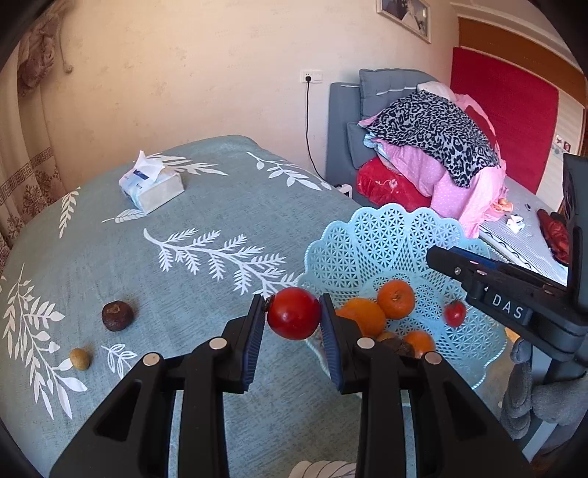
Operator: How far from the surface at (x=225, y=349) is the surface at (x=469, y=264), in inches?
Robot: It comes to 6.0 inches.
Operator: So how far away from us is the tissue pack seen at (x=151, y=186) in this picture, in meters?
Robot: Depth: 0.323 meters.
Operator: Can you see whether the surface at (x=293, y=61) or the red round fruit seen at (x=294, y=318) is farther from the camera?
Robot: The surface at (x=293, y=61) is further away.
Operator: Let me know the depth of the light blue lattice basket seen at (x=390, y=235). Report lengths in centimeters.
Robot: 25.5 centimeters or so.
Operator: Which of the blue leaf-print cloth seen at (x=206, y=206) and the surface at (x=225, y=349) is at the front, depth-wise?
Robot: The surface at (x=225, y=349) is nearer the lens.
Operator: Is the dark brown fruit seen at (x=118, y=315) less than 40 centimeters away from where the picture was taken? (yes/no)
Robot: Yes.
